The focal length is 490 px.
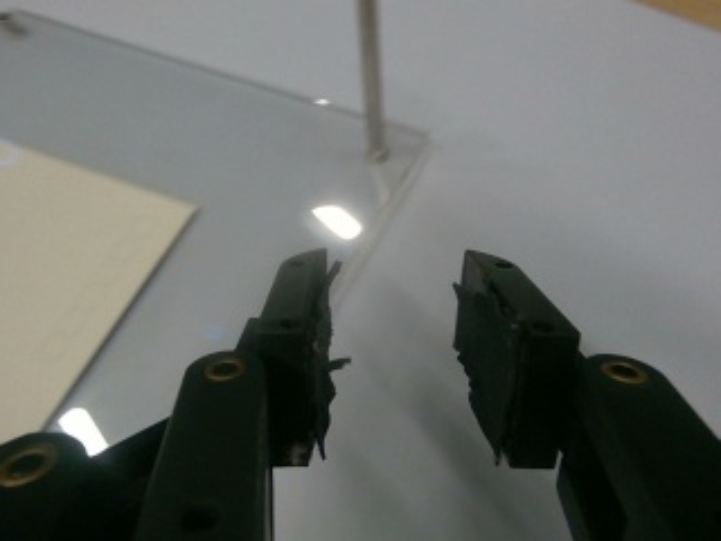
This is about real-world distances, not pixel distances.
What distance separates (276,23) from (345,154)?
0.309 ft

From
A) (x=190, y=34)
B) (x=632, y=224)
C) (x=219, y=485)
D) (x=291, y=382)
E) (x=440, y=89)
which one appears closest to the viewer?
(x=219, y=485)

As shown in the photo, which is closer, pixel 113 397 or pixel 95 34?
pixel 113 397

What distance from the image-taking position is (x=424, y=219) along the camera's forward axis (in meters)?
0.170

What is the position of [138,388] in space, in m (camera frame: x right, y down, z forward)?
(-0.070, 0.037, 0.150)

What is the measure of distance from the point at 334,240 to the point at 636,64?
0.139m

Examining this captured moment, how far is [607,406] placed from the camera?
6.4cm

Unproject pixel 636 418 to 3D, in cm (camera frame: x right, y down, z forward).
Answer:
(3.5, 1.9, 6.2)

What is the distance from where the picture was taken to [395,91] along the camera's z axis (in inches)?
7.96

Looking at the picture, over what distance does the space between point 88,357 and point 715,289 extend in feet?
0.643

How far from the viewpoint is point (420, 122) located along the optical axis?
192 mm

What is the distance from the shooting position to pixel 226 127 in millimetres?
203

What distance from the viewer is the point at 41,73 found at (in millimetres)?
238

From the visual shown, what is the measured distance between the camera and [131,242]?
17.9 cm

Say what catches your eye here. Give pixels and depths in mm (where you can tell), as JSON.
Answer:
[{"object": "pin", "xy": [372, 77]}, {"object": "sheet", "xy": [93, 246], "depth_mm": 180}]

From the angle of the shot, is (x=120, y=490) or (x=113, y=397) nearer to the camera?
(x=120, y=490)

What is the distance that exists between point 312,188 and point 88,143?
10.7 centimetres

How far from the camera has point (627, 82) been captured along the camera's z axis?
0.190 metres
